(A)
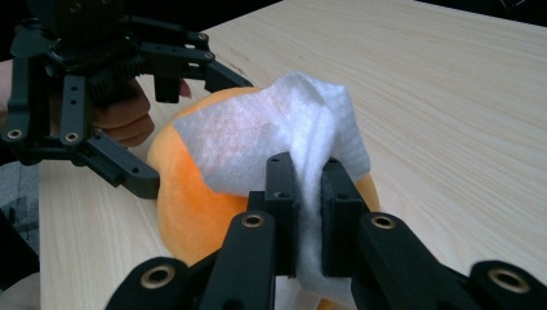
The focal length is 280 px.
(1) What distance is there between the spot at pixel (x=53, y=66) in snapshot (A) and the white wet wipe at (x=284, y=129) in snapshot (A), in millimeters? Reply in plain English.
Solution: Roughly 150 millimeters.
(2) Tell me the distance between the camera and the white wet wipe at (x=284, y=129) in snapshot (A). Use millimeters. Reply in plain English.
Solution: Somewhere near 107 millimeters.
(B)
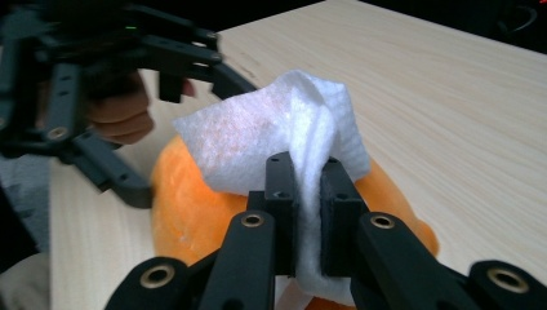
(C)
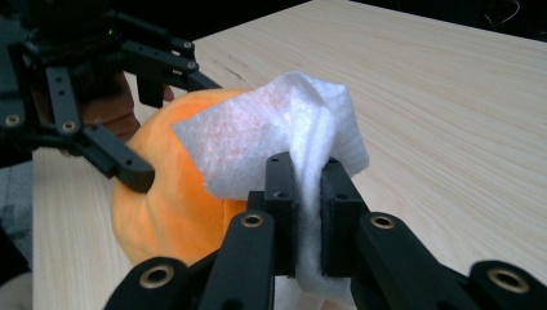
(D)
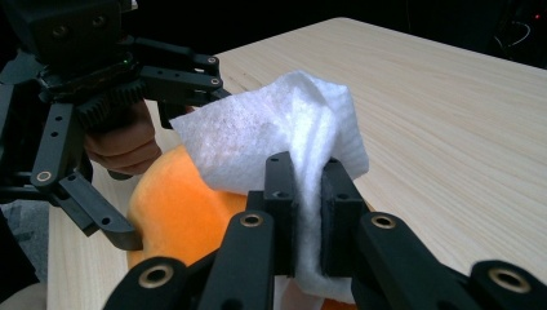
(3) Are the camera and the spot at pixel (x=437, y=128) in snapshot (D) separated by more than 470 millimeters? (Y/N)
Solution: N
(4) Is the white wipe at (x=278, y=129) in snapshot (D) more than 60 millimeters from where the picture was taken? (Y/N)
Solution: Y
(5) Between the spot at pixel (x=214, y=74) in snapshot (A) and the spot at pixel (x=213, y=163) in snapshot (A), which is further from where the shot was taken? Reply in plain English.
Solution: I think the spot at pixel (x=214, y=74) in snapshot (A).
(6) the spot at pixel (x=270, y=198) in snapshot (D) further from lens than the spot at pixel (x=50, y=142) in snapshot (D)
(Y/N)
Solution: N
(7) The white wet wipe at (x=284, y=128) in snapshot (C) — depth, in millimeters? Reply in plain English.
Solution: It's roughly 104 millimeters from the lens.
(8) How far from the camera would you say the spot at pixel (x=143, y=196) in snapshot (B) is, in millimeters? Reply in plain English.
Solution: It's roughly 130 millimeters from the lens.
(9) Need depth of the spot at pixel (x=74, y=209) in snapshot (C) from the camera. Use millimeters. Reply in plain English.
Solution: It's roughly 248 millimeters from the lens.
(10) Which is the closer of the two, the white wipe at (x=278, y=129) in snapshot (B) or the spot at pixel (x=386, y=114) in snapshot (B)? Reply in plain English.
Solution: the white wipe at (x=278, y=129) in snapshot (B)
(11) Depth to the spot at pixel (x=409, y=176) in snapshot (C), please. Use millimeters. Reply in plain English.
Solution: 231 millimeters, roughly.
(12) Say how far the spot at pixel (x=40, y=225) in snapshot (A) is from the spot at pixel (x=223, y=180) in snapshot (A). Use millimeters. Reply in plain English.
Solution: approx 237 millimeters
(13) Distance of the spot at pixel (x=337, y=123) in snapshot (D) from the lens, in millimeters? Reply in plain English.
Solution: Depth: 100 millimeters.
